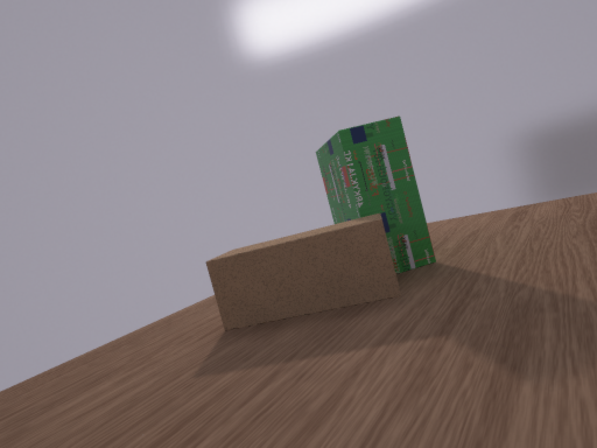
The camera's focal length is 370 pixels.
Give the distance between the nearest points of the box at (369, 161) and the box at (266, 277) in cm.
0.5

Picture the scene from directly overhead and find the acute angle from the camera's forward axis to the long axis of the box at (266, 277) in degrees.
77

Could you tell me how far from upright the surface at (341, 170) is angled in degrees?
0

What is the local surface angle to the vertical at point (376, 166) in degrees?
0

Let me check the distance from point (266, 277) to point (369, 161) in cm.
18.1

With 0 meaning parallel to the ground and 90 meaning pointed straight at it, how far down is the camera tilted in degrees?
3

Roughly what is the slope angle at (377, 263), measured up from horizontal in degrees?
90

